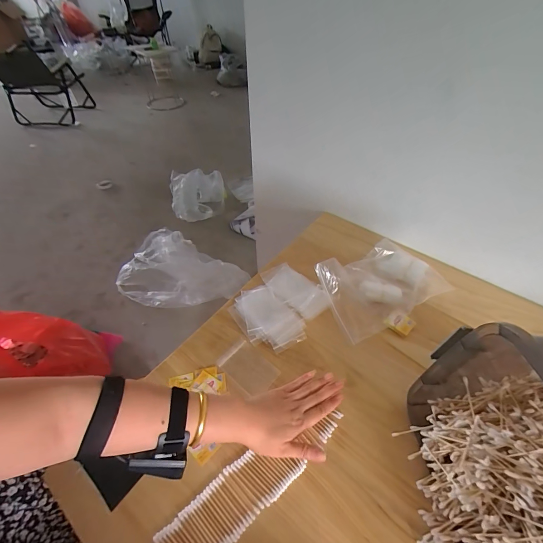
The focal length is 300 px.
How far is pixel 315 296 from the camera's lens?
0.602 meters

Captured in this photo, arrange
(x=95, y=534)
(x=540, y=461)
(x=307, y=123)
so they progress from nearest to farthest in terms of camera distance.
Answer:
(x=540, y=461), (x=95, y=534), (x=307, y=123)

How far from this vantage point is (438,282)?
62.8 centimetres

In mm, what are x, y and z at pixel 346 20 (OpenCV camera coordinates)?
(167, -560, 667)

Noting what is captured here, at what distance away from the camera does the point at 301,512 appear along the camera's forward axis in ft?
1.307

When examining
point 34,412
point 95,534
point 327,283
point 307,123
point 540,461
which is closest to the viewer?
point 34,412

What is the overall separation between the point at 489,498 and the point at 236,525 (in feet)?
1.023

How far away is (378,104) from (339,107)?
10.6cm

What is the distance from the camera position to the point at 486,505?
14.24 inches

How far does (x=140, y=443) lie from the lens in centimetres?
33.7

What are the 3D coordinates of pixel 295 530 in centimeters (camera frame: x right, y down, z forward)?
(3.1, 33.5, 38.7)

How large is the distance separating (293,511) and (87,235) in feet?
5.255

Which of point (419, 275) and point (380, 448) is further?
point (419, 275)

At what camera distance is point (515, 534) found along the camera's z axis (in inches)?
13.26

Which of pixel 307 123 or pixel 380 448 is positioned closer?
pixel 380 448

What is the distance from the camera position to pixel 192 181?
4.883 ft

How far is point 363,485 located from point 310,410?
0.119 metres

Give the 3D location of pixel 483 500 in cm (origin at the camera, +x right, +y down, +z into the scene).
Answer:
(25.1, 27.1, 35.3)

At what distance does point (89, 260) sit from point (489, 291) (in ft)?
4.940

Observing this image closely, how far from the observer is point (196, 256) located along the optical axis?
47.38 inches

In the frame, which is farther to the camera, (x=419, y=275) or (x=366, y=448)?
(x=419, y=275)

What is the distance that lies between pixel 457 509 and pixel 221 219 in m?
1.387

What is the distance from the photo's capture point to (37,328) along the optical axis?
849 millimetres
